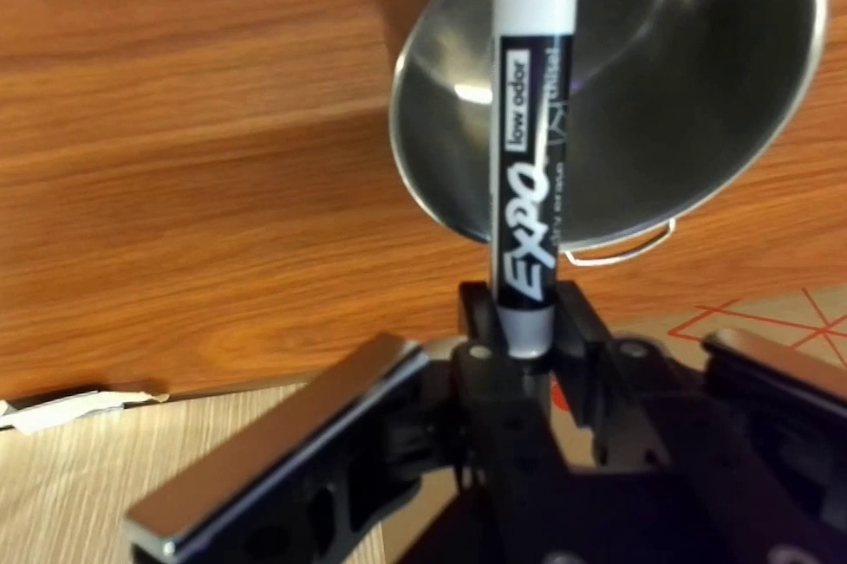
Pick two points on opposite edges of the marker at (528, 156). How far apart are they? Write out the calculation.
True size ≈ 1.6 cm
Edges: (490, 154), (564, 158)
Apparent size = √((564 − 490)² + (158 − 154)²) = 74 px
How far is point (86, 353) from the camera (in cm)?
28.8
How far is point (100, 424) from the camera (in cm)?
33.3
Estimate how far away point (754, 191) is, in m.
0.267
